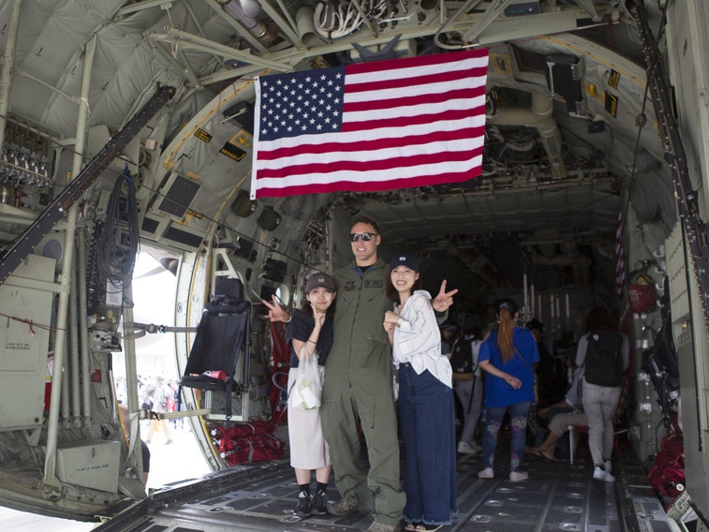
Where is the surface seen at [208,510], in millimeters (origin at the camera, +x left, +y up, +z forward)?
(1015, -1697, 4116)

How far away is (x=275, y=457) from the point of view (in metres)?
6.98

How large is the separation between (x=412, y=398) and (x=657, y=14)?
129 inches

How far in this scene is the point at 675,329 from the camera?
4.17 metres

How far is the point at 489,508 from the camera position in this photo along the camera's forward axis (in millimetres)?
4296

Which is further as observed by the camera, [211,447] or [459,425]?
[459,425]

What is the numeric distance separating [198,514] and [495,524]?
196 cm

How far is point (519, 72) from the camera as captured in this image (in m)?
5.83

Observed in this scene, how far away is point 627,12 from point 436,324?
2.86 m

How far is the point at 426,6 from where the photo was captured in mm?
5326

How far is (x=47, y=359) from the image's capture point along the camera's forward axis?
191 inches

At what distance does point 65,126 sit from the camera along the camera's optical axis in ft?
17.6

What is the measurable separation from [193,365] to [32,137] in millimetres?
2742

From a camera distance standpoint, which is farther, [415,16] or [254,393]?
[254,393]

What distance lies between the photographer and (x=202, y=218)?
6.94 meters

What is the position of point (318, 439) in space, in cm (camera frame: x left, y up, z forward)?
(24, -115, 397)

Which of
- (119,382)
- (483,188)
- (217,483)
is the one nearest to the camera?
(217,483)

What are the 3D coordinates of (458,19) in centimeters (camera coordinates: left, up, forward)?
(-90, 214, 515)

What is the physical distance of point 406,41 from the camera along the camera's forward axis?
221 inches

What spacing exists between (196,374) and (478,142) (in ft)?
12.2

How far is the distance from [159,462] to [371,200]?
18.9ft

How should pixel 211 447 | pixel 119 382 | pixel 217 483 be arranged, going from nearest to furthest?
pixel 217 483
pixel 211 447
pixel 119 382

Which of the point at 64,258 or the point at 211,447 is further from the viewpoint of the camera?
the point at 211,447
